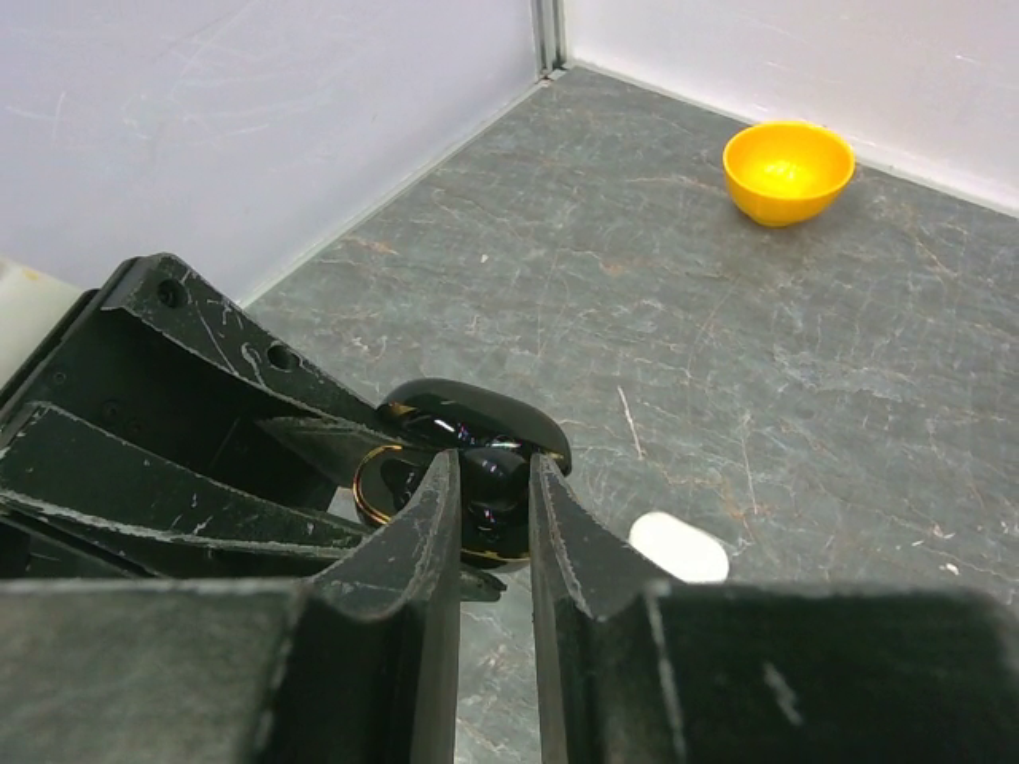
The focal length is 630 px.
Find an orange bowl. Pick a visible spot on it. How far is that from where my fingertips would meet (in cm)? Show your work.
Where the fingertips would meet: pixel (498, 470), depth ≈ 14.9 cm
Orange bowl: pixel (787, 167), depth ≈ 59.3 cm
Ahead = object depth − fingertip depth = 59.3 − 14.9 = 44.4 cm
Right of the fingertips ≈ 27.1 cm
Down from the fingertips ≈ -22.7 cm
Straight-line distance = √(ahead² + right² + down²) = √(44.4² + 27.1² + (-22.7)²) = 56.8 cm
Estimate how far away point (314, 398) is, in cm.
17.7
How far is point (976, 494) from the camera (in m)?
0.425
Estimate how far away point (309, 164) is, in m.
0.682
